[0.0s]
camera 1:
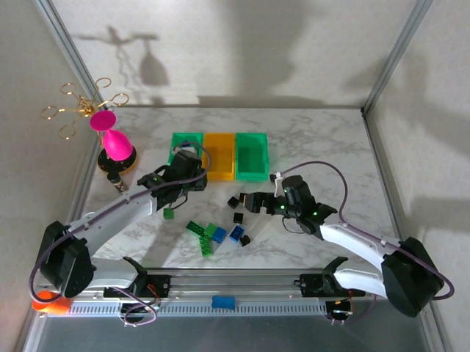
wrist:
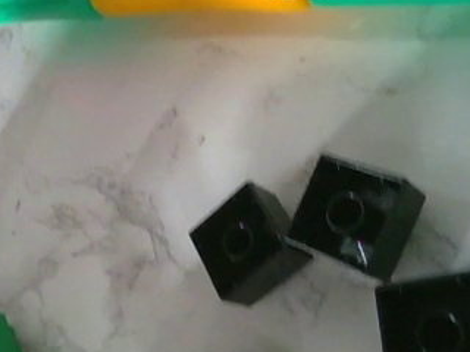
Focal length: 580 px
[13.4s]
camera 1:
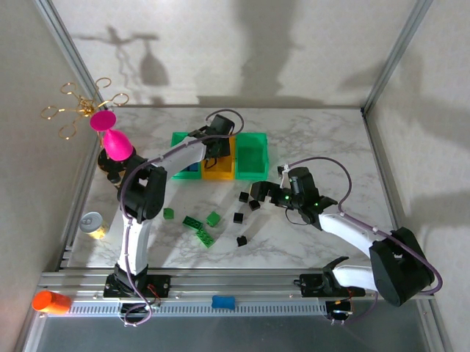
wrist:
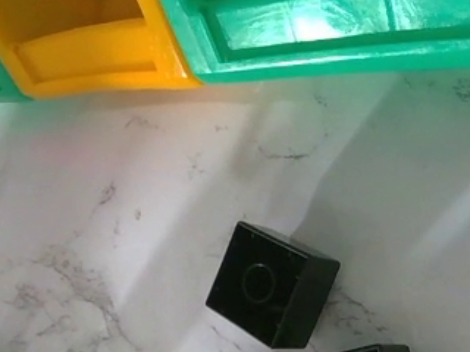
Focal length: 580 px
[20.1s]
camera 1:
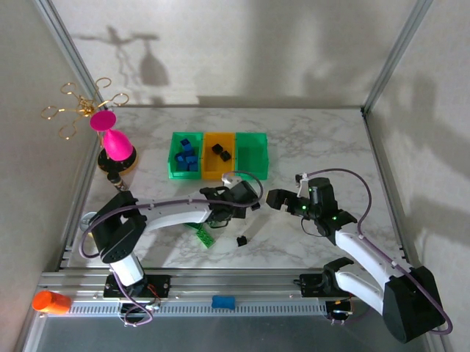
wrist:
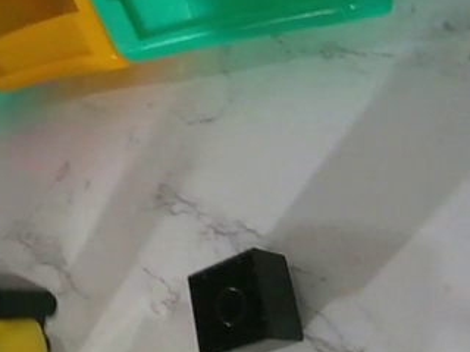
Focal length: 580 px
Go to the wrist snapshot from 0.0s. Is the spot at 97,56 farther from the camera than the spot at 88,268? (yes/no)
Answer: Yes.
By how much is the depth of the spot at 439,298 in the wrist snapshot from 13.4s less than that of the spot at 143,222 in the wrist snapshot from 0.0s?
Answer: 3.8 inches.
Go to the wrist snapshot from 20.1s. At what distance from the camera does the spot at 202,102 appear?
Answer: About 10.3 inches.
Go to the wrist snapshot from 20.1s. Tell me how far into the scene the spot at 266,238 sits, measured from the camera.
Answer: About 8.7 inches.
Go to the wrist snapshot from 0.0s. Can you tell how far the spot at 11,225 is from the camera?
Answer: About 13.0 inches.
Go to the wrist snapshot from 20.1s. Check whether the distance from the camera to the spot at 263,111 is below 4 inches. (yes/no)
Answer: No.
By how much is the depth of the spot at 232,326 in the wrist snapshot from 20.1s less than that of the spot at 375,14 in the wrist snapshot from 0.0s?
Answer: 1.3 inches.
